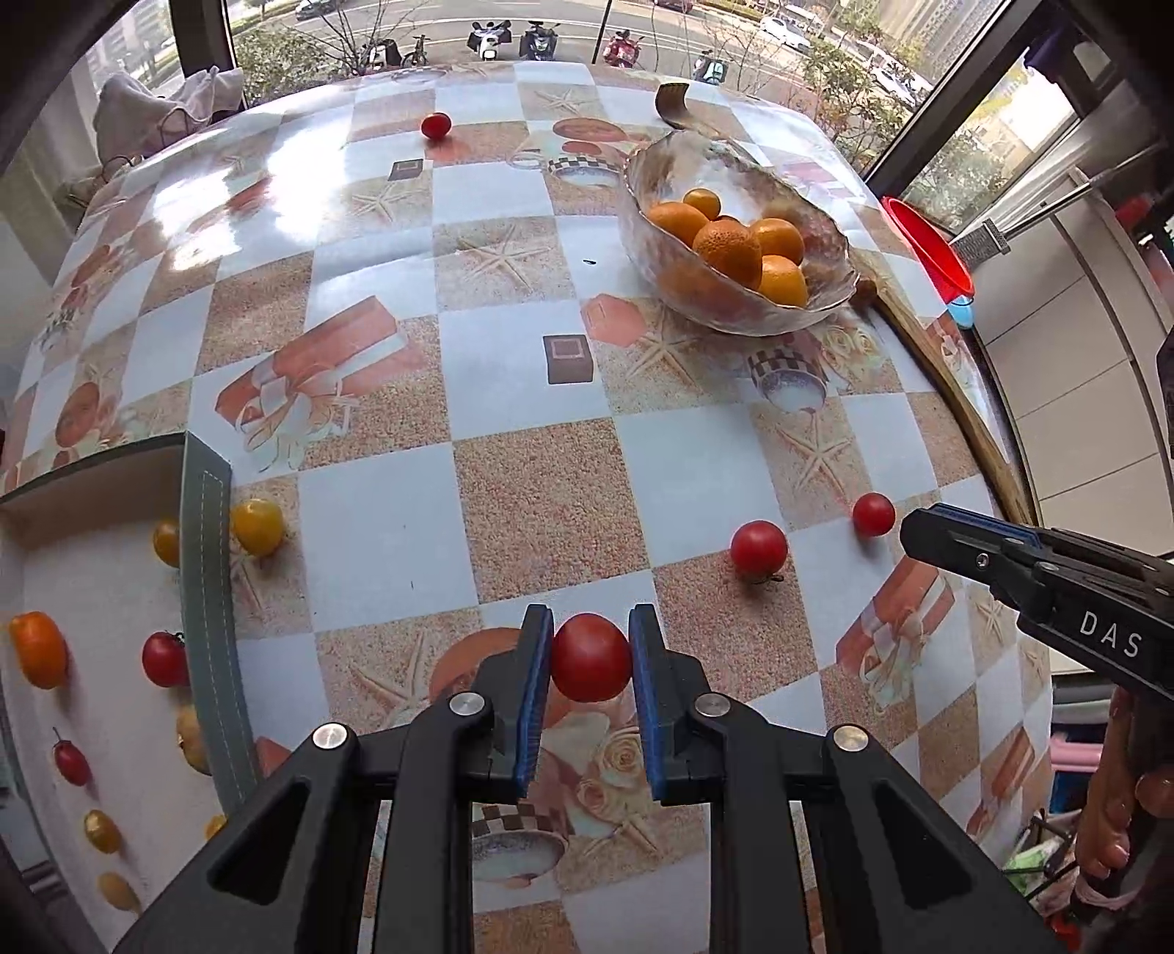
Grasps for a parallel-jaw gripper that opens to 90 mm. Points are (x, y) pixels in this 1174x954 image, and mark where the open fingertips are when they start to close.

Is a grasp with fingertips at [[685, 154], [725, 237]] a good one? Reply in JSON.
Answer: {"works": true}

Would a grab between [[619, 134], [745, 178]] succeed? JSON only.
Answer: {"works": false, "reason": "misses"}

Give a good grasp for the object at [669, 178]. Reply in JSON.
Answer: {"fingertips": [[739, 254], [841, 326]]}

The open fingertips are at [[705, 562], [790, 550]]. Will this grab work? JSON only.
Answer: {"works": true}

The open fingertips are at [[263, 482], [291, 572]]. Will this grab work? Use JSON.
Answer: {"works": true}

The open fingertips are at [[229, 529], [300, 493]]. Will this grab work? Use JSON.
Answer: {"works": false, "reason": "blocked"}

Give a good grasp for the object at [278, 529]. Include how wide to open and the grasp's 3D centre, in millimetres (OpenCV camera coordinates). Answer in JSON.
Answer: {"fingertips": [[251, 583], [287, 479]], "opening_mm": 43, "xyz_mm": [-123, 11, 141]}

